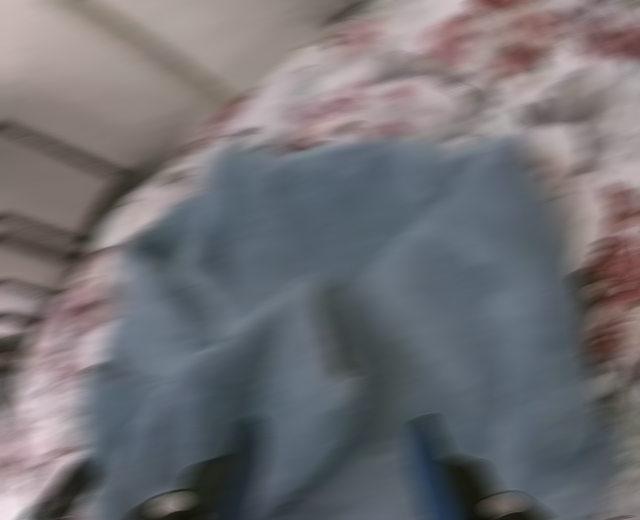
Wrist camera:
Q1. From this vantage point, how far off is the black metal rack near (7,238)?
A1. approx. 75.4 centimeters

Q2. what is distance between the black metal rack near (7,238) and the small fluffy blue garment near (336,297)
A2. approx. 95.0 centimeters

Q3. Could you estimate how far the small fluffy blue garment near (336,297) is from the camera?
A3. approx. 18.5 centimeters

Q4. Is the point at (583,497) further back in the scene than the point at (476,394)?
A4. no

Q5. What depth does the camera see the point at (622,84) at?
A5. approx. 13.2 centimeters

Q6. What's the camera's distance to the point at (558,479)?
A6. approx. 9.8 centimeters

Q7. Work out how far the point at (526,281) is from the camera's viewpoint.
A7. approx. 13.2 centimeters

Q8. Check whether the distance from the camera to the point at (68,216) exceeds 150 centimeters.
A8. no

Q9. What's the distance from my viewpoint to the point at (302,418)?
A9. approx. 16.7 centimeters

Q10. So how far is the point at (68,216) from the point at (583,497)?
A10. approx. 98.2 centimeters

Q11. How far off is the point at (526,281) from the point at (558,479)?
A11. approx. 7.0 centimeters

